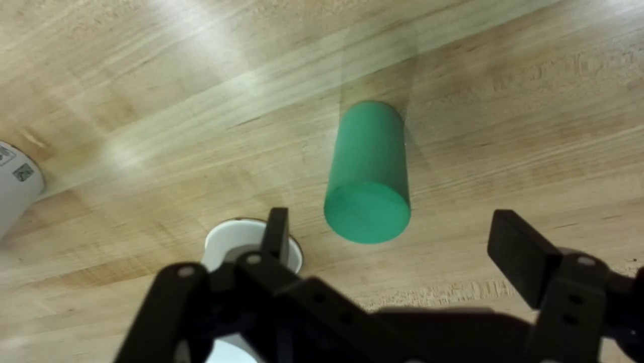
Pretend the robot grabs the green cylinder @ <368, 209> and brings it to the white cup @ <21, 175>. Does the gripper carry it left or right in the frame?
A) left B) right
Answer: A
So to get the green cylinder @ <368, 209> to the white cup @ <21, 175>, are we moving it closer to the camera or farther from the camera?
A) closer B) farther
Answer: B
Is the green cylinder @ <368, 209> too wide to be grasped by fingers that can open only to 0.014 meters?
A) Yes B) No
Answer: A
